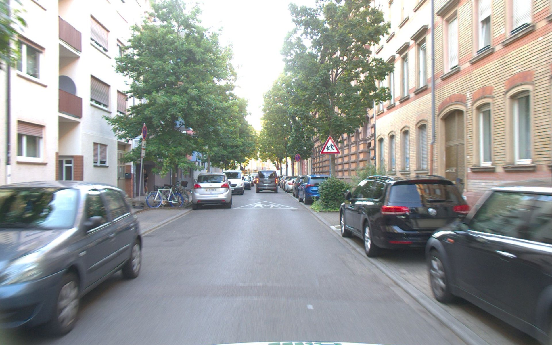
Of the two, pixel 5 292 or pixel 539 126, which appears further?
pixel 539 126

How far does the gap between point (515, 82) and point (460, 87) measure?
11.8ft

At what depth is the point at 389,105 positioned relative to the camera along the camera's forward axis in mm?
25468

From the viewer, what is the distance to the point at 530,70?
39.0 ft

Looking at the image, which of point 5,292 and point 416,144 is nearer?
point 5,292

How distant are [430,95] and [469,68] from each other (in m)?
3.65

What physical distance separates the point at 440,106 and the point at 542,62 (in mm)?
6543

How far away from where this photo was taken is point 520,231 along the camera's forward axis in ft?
13.3

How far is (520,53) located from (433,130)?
6.52m

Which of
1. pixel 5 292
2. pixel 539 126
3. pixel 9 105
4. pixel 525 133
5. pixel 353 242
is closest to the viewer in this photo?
pixel 5 292

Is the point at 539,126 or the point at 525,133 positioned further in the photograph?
the point at 525,133

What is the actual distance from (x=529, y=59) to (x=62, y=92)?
1786 cm

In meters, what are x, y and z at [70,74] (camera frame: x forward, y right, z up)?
(20.61, -9.31, 4.04)

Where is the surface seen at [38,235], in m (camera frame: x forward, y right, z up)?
(4.70, -2.46, -0.63)

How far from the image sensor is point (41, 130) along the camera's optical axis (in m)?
17.0

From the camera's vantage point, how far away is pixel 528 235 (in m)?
3.94

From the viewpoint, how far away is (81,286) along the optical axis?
4.82 metres

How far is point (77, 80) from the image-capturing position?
813 inches

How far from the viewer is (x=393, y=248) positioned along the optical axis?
25.5 ft

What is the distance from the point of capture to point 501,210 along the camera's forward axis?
4485 millimetres

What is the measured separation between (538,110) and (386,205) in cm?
617

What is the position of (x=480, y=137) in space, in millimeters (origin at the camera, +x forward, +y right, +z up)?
(14946, 6442, 980)

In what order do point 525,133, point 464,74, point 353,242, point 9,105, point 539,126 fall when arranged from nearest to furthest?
point 353,242
point 539,126
point 525,133
point 9,105
point 464,74
